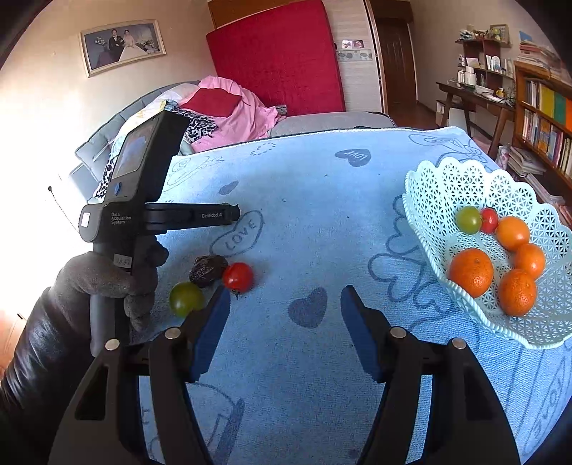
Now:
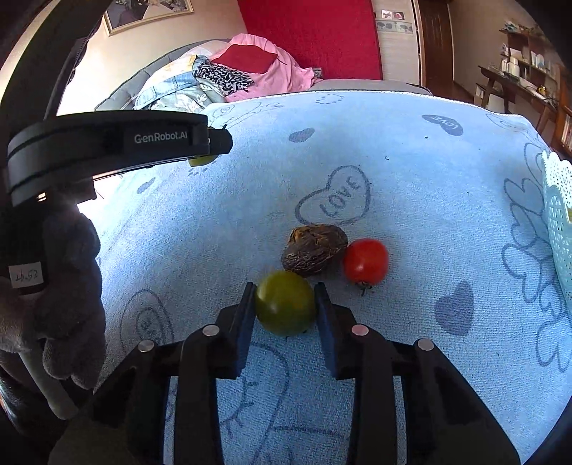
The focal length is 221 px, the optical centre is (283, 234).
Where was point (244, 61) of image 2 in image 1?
[210, 105]
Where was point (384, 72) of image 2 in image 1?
[346, 103]
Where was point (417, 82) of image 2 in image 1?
[378, 109]
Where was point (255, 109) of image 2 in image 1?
[202, 165]
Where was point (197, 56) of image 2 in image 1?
[167, 101]
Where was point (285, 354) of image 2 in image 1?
hidden
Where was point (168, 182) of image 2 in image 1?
hidden
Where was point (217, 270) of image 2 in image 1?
[159, 288]
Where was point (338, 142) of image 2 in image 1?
[252, 192]
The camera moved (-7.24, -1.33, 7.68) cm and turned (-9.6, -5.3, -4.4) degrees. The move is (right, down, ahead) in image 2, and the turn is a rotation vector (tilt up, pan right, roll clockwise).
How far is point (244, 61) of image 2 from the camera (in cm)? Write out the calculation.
In image 1: (210, 105)
Lens distortion: too large to triangulate
Estimated depth ≈ 124.6 cm
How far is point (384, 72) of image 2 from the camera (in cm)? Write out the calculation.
In image 1: (346, 103)
Lens distortion: too large to triangulate
Estimated depth ≈ 210.9 cm
